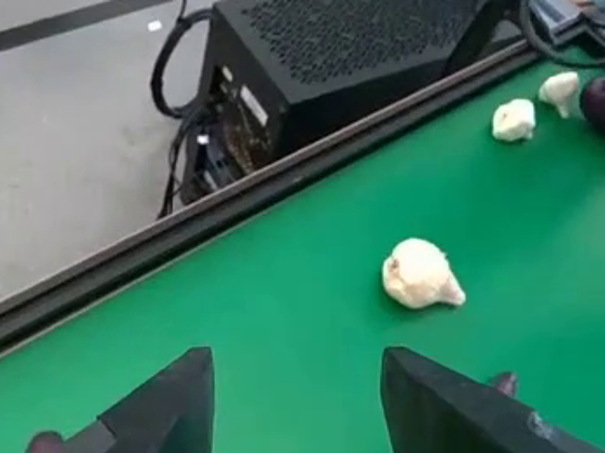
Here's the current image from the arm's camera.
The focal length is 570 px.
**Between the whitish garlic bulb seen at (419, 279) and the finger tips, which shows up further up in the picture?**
the whitish garlic bulb seen at (419, 279)

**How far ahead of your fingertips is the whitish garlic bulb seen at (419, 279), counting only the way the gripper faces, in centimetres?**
25.0cm

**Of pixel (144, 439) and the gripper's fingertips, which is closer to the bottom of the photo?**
pixel (144, 439)

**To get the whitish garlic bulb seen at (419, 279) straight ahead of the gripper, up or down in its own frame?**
down

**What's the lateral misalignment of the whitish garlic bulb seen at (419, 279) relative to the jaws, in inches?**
right by 4.0in

